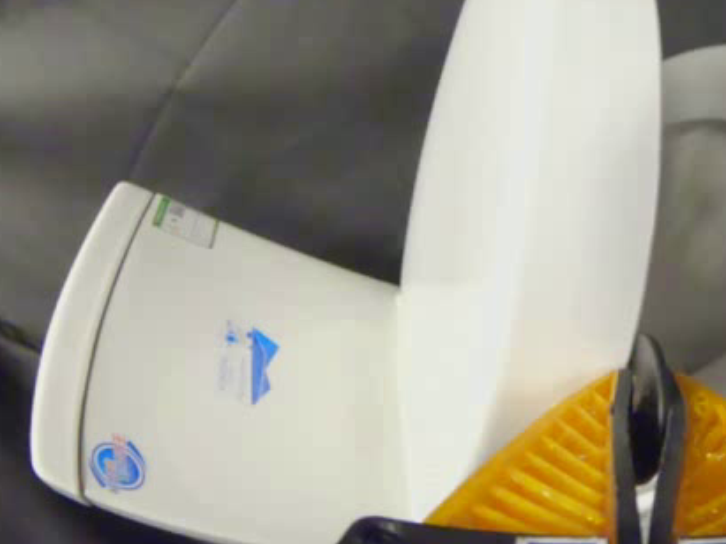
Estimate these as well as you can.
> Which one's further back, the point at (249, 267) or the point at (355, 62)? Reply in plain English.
The point at (355, 62).
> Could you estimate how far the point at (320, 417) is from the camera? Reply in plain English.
The point at (320, 417) sits about 47.7 cm away.
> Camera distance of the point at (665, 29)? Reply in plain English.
That's 60.9 cm.
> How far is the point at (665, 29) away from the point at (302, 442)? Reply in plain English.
~69.3 cm
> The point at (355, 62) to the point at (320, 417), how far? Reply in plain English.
I get 44.9 cm.
